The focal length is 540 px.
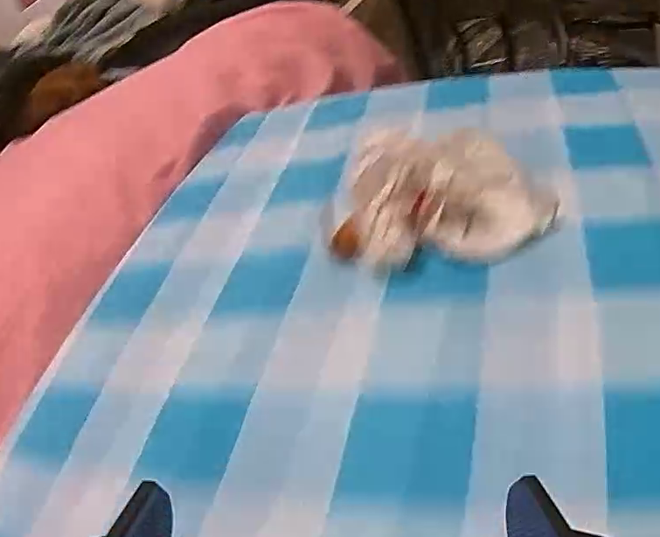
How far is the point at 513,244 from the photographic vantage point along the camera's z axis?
278mm

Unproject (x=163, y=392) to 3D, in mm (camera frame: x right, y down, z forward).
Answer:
(-93, 67, 285)

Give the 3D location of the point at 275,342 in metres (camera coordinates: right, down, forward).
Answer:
(-0.029, 0.040, 0.287)

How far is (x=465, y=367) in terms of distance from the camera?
0.231 m

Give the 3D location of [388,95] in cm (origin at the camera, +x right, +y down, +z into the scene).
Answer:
(5.3, -16.3, 48.5)

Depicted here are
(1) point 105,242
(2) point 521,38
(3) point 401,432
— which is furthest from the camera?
(2) point 521,38

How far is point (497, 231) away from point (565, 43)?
4.242 feet

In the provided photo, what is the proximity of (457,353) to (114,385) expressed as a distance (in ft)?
0.669

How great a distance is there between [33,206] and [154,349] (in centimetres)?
26.3

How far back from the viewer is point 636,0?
1212 mm

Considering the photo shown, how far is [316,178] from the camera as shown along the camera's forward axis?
1.346 ft

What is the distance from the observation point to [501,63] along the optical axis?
1.360 m

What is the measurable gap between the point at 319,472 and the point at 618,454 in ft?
0.402

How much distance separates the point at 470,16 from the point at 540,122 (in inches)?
49.91

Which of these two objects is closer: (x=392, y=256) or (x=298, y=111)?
(x=392, y=256)

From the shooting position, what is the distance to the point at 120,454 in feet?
0.846

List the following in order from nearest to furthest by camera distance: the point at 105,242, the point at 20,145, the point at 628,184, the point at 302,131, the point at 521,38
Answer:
1. the point at 628,184
2. the point at 105,242
3. the point at 302,131
4. the point at 20,145
5. the point at 521,38

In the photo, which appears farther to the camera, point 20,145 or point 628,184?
point 20,145

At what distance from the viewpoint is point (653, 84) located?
0.368m

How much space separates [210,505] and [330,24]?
72.5cm

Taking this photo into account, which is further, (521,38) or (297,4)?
(521,38)

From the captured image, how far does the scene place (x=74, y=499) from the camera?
242mm

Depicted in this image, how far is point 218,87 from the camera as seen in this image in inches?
23.76
